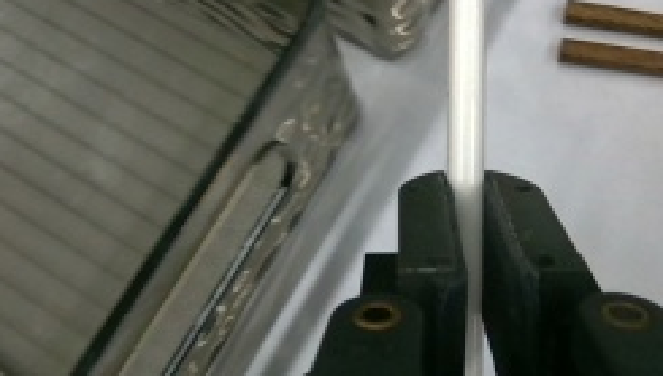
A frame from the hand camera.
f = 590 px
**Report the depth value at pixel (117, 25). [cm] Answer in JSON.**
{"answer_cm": 22.2}

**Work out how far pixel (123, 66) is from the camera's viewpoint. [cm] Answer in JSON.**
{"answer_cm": 21.8}

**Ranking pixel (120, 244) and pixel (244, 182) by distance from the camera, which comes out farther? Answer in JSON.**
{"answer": "pixel (120, 244)"}

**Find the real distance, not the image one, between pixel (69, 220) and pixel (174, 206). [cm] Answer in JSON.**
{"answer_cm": 3.7}

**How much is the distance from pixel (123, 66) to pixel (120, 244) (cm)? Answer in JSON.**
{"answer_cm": 6.3}

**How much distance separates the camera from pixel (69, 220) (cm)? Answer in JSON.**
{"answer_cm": 21.0}

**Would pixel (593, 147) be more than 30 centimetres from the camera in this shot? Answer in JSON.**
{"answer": false}

